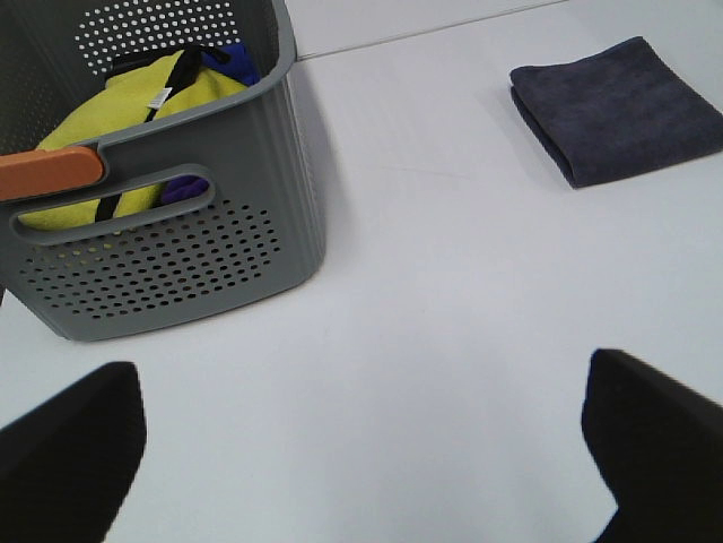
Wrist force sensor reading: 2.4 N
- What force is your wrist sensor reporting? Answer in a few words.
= 2.4 N
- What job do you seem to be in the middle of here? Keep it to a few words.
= Folding laundry from a basket
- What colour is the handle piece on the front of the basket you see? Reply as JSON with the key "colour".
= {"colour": "orange"}
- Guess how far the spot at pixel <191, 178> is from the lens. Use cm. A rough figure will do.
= 39
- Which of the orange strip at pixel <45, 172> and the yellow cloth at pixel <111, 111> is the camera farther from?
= yellow cloth
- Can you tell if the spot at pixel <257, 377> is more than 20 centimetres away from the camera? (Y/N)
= Y.
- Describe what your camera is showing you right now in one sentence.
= A grey plastic basket holding yellow, black, blue and purple fabric sits on a white surface, with a dark folded cloth at the upper right and two black gripper fingertips at the lower edges.
